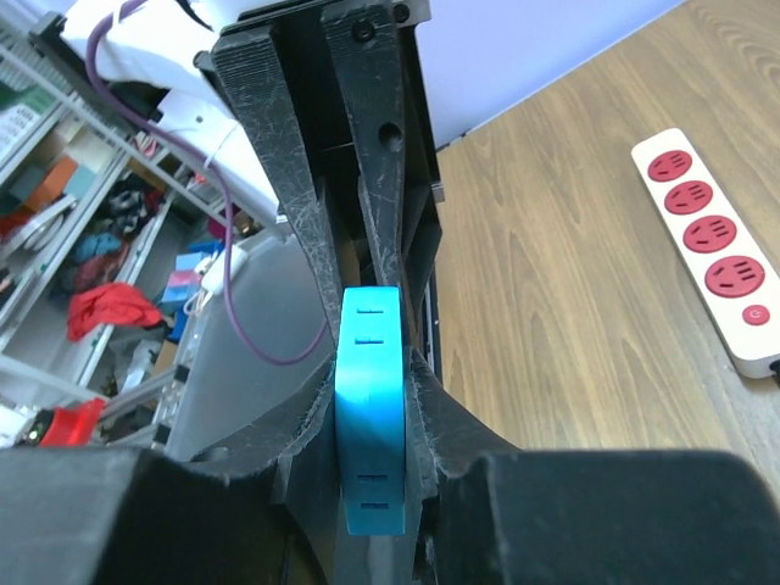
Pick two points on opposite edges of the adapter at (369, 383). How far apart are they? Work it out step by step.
True size ≈ 6.8 cm
Edge pixels: (369, 287), (369, 535)
Size in the image = 535 - 287 = 248 px
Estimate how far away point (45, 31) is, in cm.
37.3
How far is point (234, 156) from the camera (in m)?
0.485
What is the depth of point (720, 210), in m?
0.379
